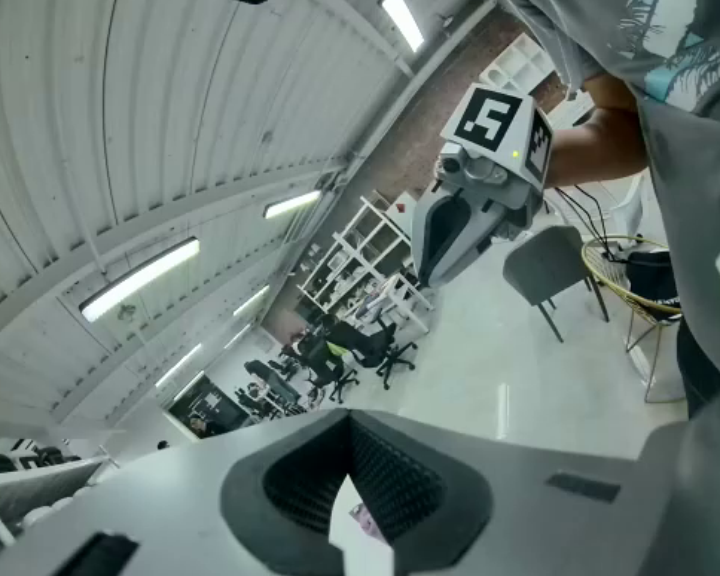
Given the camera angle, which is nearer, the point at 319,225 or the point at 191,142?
the point at 191,142

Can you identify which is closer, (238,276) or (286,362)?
(238,276)

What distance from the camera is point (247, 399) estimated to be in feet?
15.231

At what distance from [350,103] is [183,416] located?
23.384 feet

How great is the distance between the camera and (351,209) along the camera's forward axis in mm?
4762

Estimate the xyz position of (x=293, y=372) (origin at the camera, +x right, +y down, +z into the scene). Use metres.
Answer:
(-1.642, 2.107, 5.214)

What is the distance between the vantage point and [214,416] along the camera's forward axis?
4.413 meters

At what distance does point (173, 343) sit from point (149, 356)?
610 mm

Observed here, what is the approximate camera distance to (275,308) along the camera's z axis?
520.7 centimetres

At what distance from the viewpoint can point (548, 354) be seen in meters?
1.291

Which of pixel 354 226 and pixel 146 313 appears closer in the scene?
pixel 146 313

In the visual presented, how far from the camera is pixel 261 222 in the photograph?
3.540 metres

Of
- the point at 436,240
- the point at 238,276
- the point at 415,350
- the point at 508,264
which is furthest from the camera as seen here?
the point at 238,276

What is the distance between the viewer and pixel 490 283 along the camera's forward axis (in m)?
2.694

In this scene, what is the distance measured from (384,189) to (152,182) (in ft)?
12.611

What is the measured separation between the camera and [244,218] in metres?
3.005

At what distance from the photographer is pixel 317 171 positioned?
339.0 cm

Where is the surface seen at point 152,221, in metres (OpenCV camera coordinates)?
(-1.715, -0.597, 1.435)

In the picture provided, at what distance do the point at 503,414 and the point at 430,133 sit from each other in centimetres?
426.2

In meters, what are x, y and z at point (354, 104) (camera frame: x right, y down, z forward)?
(-0.046, -2.679, 2.828)

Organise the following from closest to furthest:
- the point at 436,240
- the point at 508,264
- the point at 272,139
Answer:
1. the point at 436,240
2. the point at 508,264
3. the point at 272,139

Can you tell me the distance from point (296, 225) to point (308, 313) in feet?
6.447

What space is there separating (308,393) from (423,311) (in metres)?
2.782
